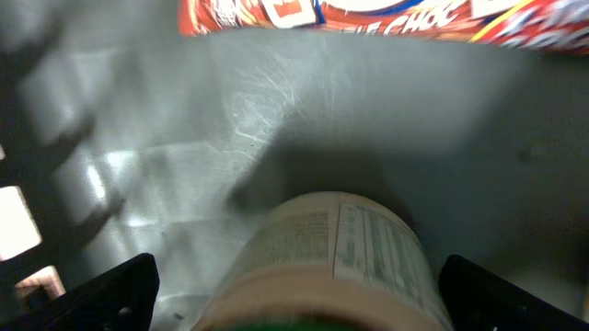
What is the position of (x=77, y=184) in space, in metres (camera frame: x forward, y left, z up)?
(0.125, 0.092, -0.008)

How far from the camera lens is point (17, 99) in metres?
0.111

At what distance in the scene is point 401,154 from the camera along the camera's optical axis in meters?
0.100

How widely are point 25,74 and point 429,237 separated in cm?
16.2

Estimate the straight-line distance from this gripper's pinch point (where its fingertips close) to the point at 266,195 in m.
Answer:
0.031

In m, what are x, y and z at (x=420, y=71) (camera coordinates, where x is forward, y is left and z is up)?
(0.091, -0.038, 0.029)

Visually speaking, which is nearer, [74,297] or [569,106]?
[74,297]

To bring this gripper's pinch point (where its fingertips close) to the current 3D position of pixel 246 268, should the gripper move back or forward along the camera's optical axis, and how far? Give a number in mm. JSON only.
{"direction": "back", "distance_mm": 20}

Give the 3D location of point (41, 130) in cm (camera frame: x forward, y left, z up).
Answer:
(11.7, 10.1, 1.4)

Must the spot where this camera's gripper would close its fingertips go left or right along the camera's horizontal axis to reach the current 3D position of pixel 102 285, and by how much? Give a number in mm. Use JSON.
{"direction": "left", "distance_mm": 46}

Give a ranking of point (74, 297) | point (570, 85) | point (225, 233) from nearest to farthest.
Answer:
1. point (74, 297)
2. point (570, 85)
3. point (225, 233)

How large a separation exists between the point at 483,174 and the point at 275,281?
0.077 meters

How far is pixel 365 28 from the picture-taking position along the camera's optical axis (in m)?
0.079

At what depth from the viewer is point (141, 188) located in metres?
0.123

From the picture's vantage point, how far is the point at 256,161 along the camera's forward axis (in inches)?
4.35

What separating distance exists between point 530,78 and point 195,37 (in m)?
0.106

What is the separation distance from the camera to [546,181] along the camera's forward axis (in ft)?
0.311

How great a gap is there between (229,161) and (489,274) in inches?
3.49

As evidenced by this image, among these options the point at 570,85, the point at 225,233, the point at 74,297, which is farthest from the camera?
the point at 225,233

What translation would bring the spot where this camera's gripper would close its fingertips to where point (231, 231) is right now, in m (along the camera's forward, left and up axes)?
(0.027, 0.026, 0.007)

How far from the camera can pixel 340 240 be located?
7.5 cm

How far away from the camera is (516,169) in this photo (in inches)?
3.75

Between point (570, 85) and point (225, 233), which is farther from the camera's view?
point (225, 233)

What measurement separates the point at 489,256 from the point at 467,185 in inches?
1.13

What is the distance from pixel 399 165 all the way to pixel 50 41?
134mm

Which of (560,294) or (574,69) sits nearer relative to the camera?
(574,69)

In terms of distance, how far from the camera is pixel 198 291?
13.6cm
